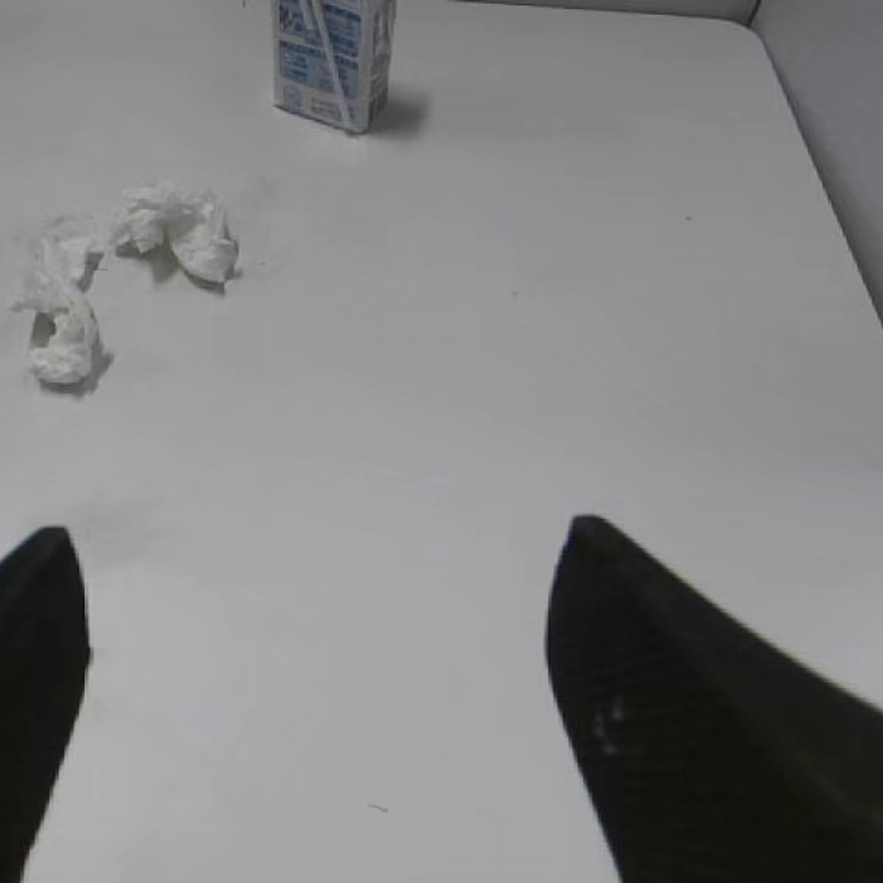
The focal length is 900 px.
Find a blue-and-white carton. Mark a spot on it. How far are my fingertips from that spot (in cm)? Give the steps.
Where the fingertips would meet: pixel (324, 597), depth ≈ 12.1 cm
Blue-and-white carton: pixel (335, 87), depth ≈ 52.9 cm
Ahead = object depth − fingertip depth = 52.9 − 12.1 = 40.8 cm
Right of the fingertips ≈ 0.3 cm
Down from the fingertips ≈ -21.3 cm
Distance = √(ahead² + right² + down²) = √(40.8² + 0.3² + (-21.3)²) = 46.0 cm
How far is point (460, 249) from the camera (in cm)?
48.7
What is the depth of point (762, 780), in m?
0.070
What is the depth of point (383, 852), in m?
0.300
